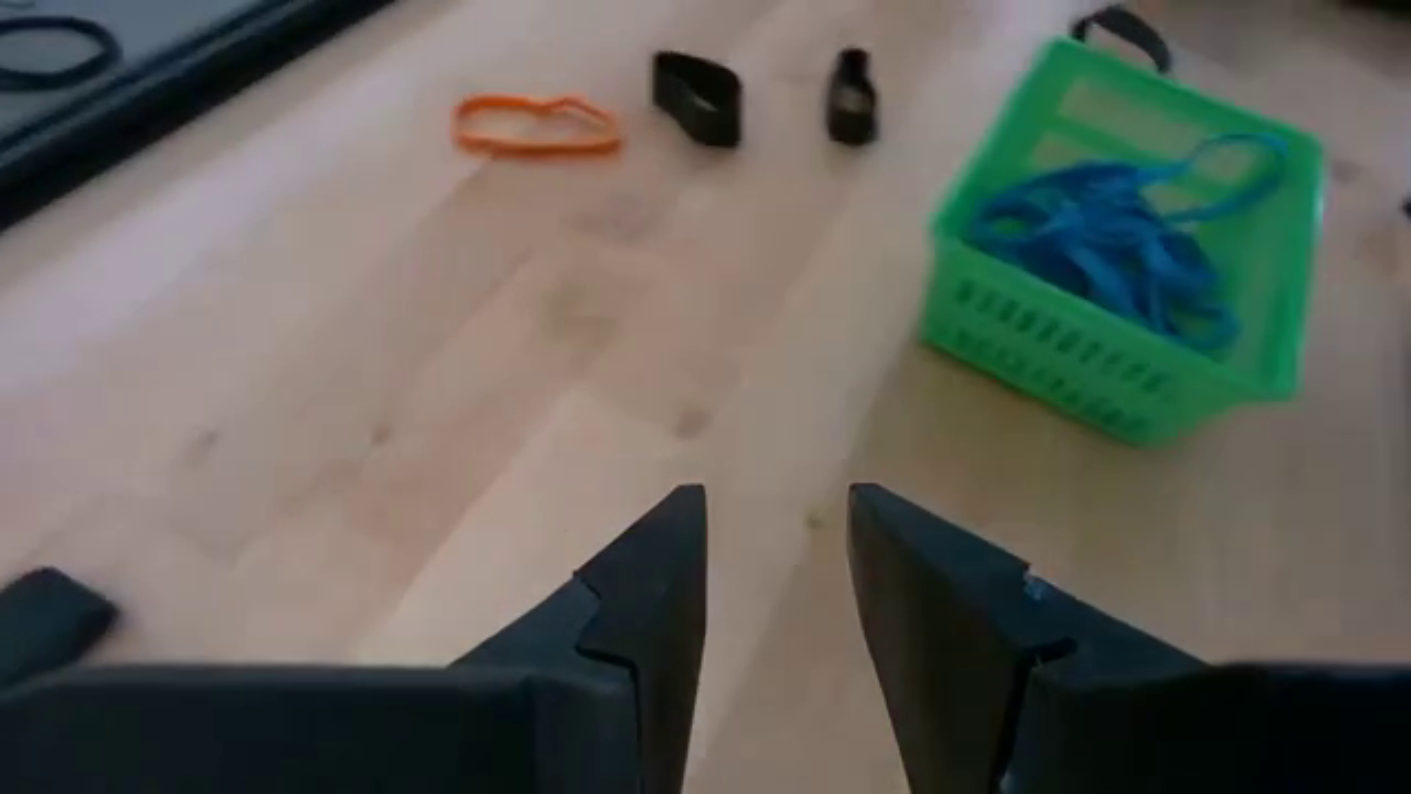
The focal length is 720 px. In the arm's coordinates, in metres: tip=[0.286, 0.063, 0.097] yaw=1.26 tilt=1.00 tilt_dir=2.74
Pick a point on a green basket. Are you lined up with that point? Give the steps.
Green basket: pixel (1094, 109)
Spot straight below the gripper: (699, 705)
Error right in the picture ≈ 0.162 m
Error up in the picture ≈ 0.232 m
Picture right, in the arm's axes = (cos(yaw), sin(yaw)) = (cos(1.26), sin(1.26)) = (0.306, 0.952)
Picture up, in the arm's axes = (-sin(yaw), cos(yaw)) = (-0.952, 0.306)
Move = error right × picture right + error up × picture up = 0.162 × (0.306, 0.952) + 0.232 × (-0.952, 0.306) = (-0.171, 0.225) m
Goal = tip + move = (0.286, 0.063) + (-0.171, 0.225) = (0.115, 0.288) m
Length of the move = √((-0.171)² + 0.225²) = 0.283 m
Lined up (within 0.02 m)? 0.283 ≥ 0.02, so no
